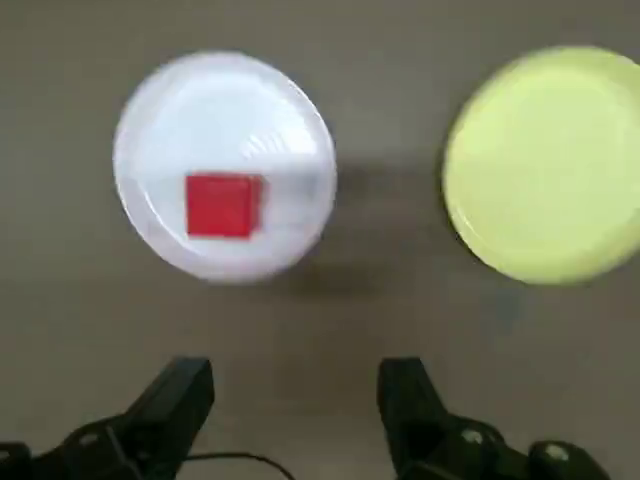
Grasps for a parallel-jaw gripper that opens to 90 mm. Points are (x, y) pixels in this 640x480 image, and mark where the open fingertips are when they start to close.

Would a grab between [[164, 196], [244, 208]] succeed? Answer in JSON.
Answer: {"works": false, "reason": "finger_hits_object"}

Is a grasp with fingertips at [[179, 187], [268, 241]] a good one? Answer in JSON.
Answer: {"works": true}

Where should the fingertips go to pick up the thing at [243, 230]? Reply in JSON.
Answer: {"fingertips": [[176, 198], [280, 209]]}

